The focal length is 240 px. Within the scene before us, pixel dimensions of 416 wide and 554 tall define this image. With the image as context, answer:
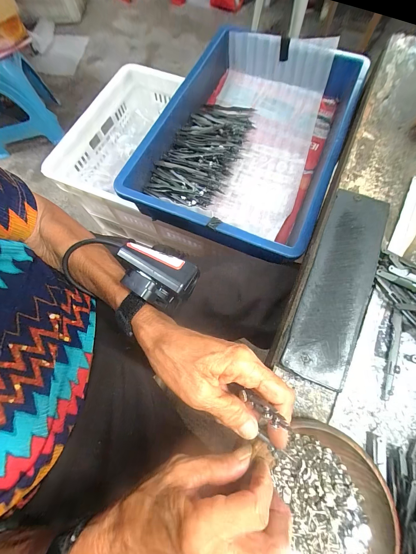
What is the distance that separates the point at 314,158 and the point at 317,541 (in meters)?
0.50

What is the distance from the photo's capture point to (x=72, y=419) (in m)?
0.24

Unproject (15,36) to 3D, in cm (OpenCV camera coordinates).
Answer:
(-65.0, -81.3, 80.7)

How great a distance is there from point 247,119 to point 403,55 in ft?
0.80

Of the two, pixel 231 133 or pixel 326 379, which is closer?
pixel 326 379

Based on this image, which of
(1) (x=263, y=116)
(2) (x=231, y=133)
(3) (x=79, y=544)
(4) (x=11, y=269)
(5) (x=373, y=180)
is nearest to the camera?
(3) (x=79, y=544)

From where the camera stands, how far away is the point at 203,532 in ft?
0.46

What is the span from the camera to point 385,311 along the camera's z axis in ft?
0.80

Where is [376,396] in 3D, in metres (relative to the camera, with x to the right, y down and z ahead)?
(0.154, 0.110, 0.219)

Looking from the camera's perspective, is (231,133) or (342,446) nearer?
(342,446)

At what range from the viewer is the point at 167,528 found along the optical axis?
0.15 metres

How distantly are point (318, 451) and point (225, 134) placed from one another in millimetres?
452

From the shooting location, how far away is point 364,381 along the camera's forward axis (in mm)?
223

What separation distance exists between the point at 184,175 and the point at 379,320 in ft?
1.11

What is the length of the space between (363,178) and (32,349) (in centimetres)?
40.4

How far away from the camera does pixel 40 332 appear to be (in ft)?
0.73

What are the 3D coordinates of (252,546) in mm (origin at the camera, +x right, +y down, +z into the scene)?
(27, 165, 146)

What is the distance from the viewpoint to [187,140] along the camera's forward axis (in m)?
0.43

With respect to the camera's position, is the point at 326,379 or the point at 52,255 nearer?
the point at 326,379

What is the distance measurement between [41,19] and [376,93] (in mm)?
1740

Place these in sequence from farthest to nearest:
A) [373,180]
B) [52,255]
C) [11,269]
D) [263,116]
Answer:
[263,116]
[373,180]
[52,255]
[11,269]

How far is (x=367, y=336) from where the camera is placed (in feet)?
0.77

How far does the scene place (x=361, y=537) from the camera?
0.580 feet
